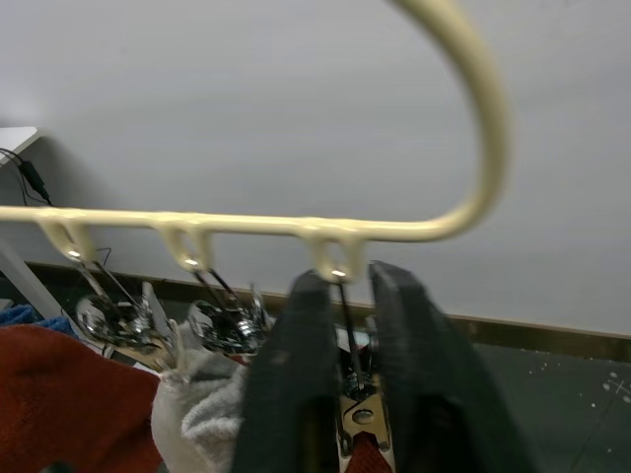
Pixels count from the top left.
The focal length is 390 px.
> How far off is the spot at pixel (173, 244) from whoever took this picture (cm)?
12.7
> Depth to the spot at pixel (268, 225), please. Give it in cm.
11.7
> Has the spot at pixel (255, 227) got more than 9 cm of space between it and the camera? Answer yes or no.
Yes.
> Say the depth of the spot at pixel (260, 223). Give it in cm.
11.9
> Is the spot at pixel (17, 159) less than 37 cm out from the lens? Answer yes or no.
No.
